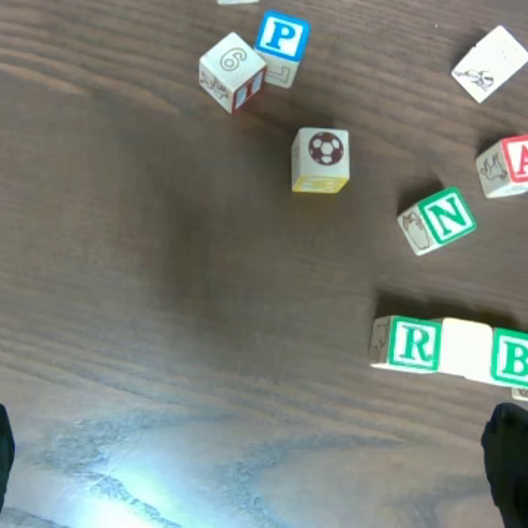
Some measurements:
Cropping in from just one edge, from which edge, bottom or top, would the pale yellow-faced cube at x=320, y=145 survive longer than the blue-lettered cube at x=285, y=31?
Top.
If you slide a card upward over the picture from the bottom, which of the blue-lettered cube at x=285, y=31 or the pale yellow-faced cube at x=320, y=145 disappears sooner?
The pale yellow-faced cube.
